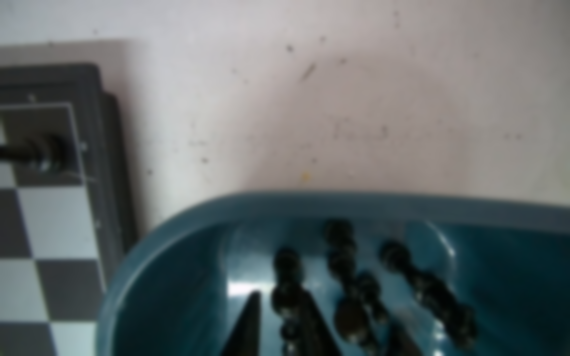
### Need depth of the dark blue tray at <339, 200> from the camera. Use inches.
1.8 inches from the camera.

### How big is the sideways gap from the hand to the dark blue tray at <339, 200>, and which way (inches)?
0.6 inches to the right.

